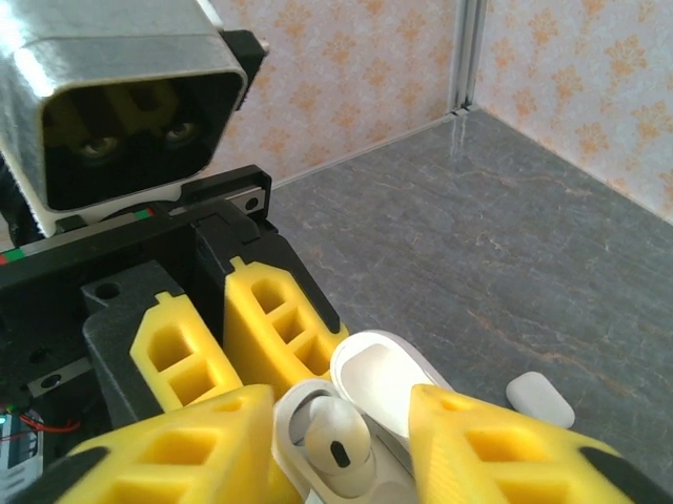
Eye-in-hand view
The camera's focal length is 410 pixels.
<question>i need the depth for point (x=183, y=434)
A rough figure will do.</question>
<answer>7 cm</answer>
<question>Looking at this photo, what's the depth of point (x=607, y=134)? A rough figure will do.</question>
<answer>61 cm</answer>
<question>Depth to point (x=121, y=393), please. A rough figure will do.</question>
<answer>9 cm</answer>
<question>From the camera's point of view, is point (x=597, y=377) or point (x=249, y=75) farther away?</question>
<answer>point (x=597, y=377)</answer>
